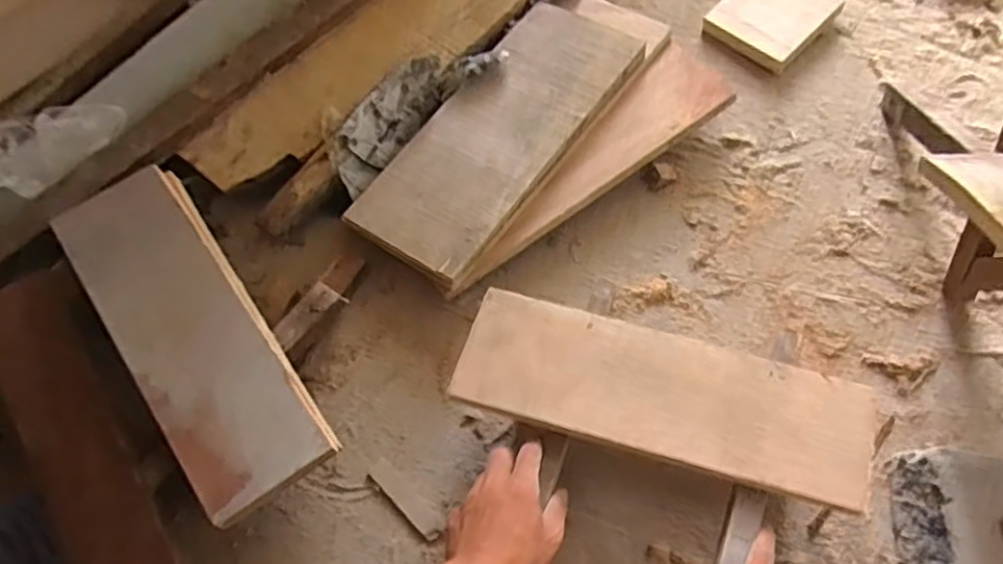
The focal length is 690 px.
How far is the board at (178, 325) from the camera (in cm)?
62.5
